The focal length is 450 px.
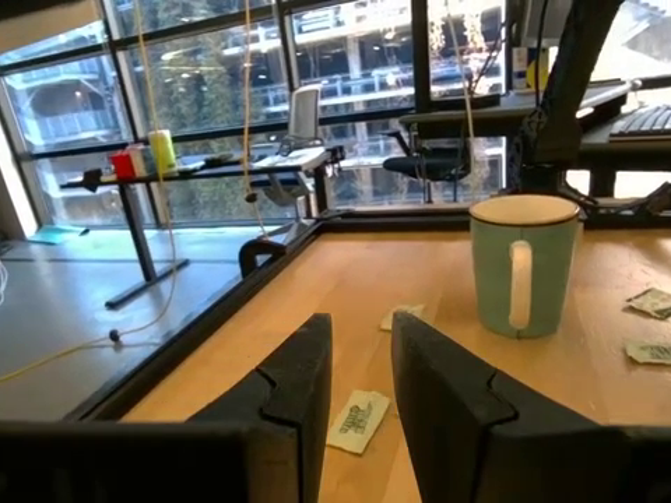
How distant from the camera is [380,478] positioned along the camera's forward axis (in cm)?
29.6

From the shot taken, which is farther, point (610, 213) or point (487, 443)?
point (610, 213)

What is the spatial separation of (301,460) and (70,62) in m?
4.470

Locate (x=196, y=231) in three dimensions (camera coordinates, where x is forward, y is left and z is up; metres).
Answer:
(4.038, 1.255, 0.182)

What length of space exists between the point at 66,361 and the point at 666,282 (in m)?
2.461

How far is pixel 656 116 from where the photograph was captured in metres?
1.020

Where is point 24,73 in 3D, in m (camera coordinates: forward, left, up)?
(3.766, 2.661, 1.524)

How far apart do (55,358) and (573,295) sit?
2.473 metres

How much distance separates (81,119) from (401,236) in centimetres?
391.8

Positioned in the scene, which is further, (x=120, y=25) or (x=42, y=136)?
(x=42, y=136)

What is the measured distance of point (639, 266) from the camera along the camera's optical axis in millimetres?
550

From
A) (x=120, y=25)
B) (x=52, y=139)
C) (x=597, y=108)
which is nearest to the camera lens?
(x=597, y=108)

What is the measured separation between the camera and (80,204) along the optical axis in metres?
4.141

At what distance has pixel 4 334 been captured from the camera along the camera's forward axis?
2576mm

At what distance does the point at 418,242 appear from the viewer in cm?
73.0

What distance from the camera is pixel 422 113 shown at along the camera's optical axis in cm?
132.3

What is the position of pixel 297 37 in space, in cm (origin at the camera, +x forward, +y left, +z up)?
(306.1, 26.3, 145.4)

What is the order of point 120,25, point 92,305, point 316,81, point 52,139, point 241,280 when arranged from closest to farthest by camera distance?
point 241,280 < point 92,305 < point 316,81 < point 120,25 < point 52,139

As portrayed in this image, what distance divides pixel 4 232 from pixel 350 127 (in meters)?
3.437

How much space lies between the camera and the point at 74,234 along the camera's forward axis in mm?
4456

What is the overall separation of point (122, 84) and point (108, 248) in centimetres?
139.8

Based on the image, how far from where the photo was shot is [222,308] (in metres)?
0.556

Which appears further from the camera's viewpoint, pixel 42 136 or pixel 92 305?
pixel 42 136
